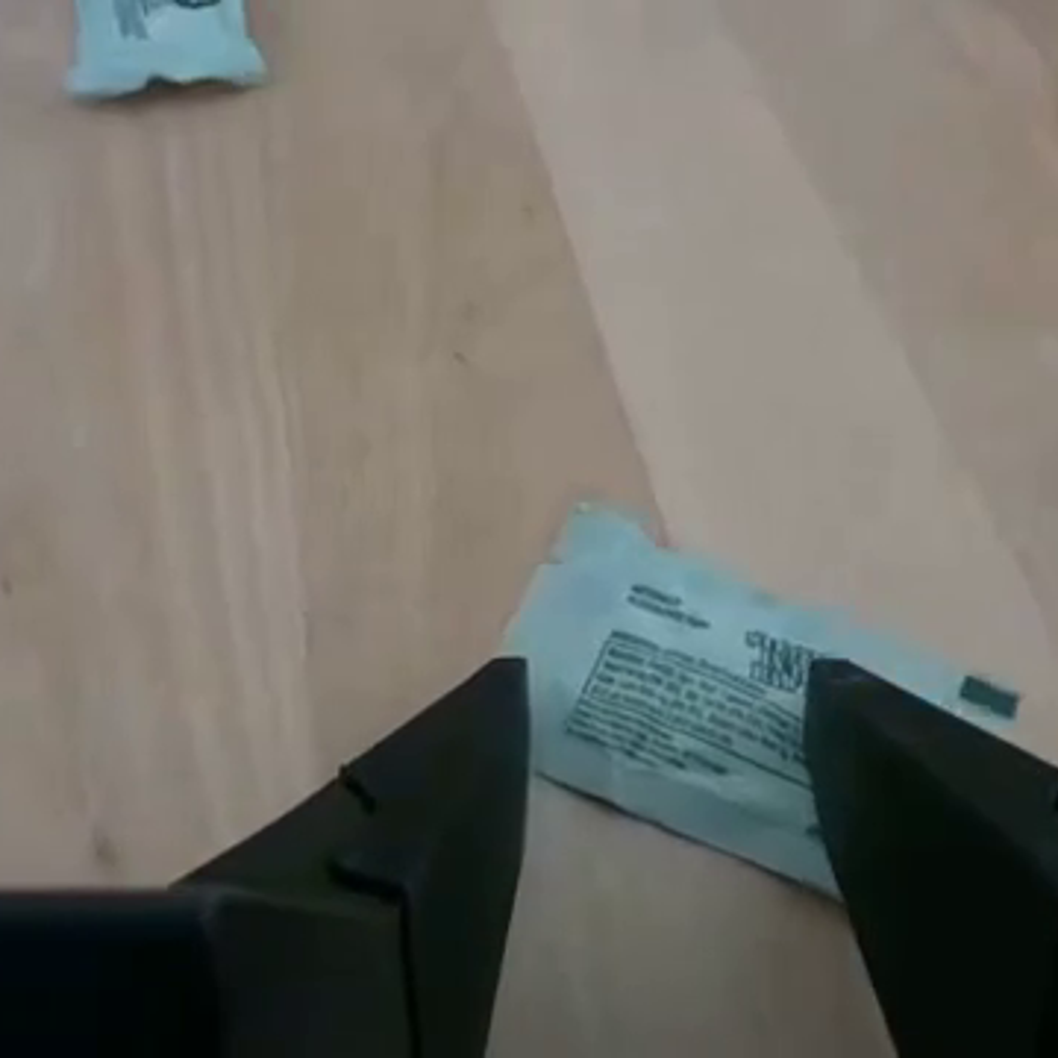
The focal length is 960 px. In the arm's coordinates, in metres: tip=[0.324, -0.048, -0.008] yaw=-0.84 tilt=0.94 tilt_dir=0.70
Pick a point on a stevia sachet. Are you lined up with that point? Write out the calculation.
Stevia sachet: at (759, 706)
Going straight down, the gripper lands at: (652, 729)
Offset right in the image ~ 0.013 m
Offset up in the image ~ 0.003 m
Image right, in the arm's axes = (cos(yaw), sin(yaw)) = (cos(-0.84), sin(-0.84)) = (0.667, -0.745)
Image up, in the arm's axes = (-sin(yaw), cos(yaw)) = (0.745, 0.667)
Move = offset right * image right + offset up * image up = 0.013 * (0.667, -0.745) + 0.003 * (0.745, 0.667) = (0.011, -0.008) m
Target = tip + move = (0.324, -0.048) + (0.011, -0.008) = (0.335, -0.056) m
Length of the move = sqrt(0.011**2 + (-0.008)**2) = 0.014 m
Lined up (within 0.02 m)? 0.014 < 0.02, so yes
